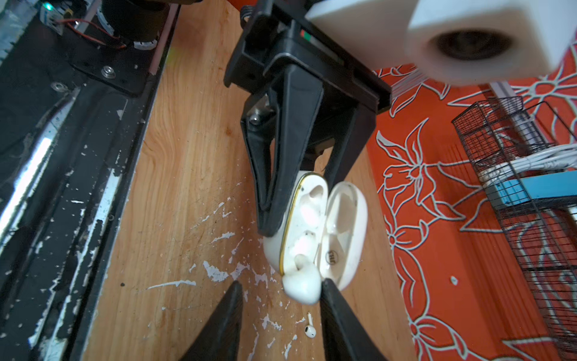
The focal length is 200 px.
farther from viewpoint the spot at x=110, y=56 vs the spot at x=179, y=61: The spot at x=179, y=61
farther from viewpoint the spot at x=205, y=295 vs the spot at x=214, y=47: The spot at x=214, y=47
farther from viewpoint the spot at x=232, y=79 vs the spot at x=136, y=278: The spot at x=136, y=278
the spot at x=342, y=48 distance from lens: 4.6 inches
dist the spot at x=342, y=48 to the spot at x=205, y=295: 10.9 inches
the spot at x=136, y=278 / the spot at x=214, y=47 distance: 15.5 inches
